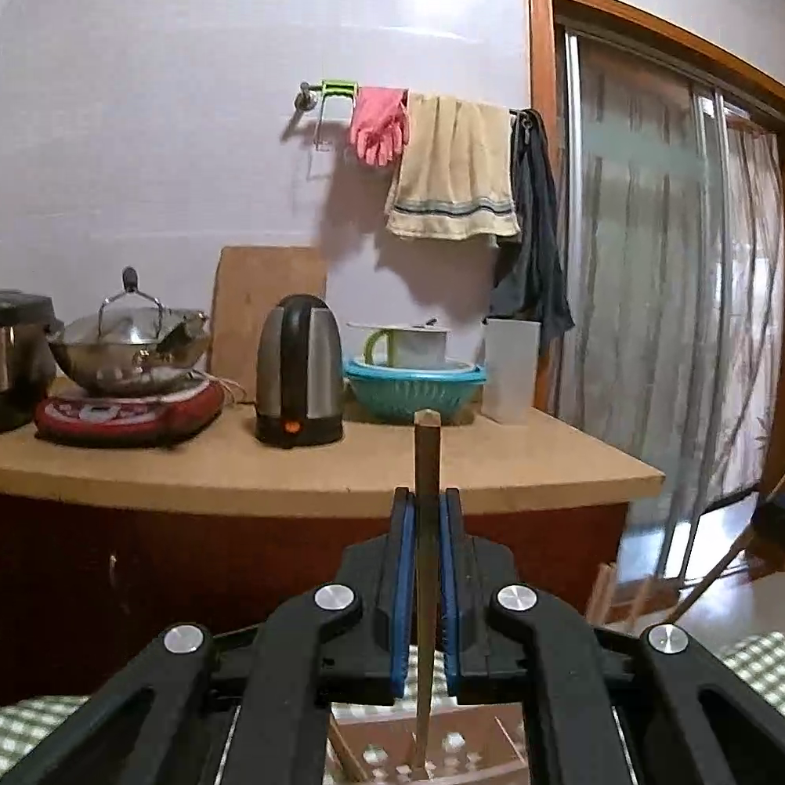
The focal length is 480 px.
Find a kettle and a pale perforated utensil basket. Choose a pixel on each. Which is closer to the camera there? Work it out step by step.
Kettle: at (299, 393), depth ~ 71.5 cm
Pale perforated utensil basket: at (486, 772), depth ~ 22.3 cm
Comparison: 22.3 < 71.5
Answer: pale perforated utensil basket
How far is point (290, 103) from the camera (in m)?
1.011
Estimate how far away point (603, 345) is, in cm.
155.6
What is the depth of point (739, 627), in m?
1.349
